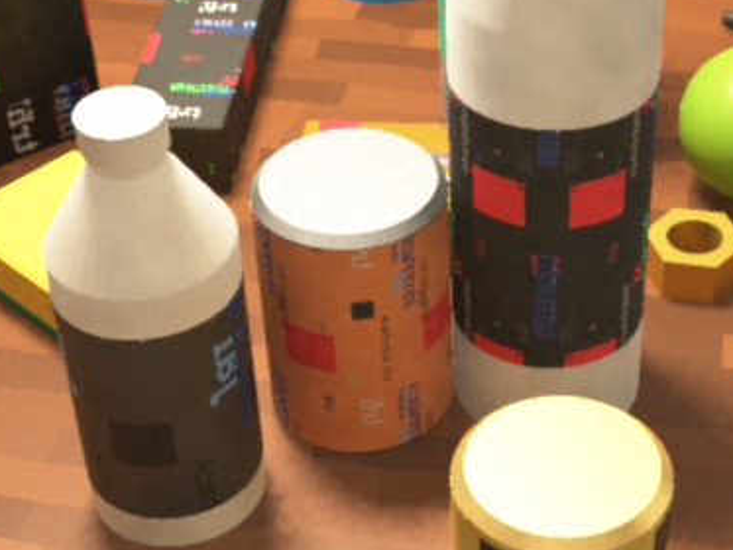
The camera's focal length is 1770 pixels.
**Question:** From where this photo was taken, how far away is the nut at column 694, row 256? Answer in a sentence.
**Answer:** The photo places the nut at column 694, row 256 at a depth of 754mm.

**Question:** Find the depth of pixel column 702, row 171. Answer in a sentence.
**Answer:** In camera coordinates, pixel column 702, row 171 has a depth of 799mm.

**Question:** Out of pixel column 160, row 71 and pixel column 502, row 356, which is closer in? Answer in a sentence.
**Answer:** For pixel column 160, row 71 versus pixel column 502, row 356, closer to the camera is pixel column 502, row 356.

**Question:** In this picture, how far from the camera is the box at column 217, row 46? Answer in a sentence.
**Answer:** The range from the camera to the box at column 217, row 46 is 869mm.

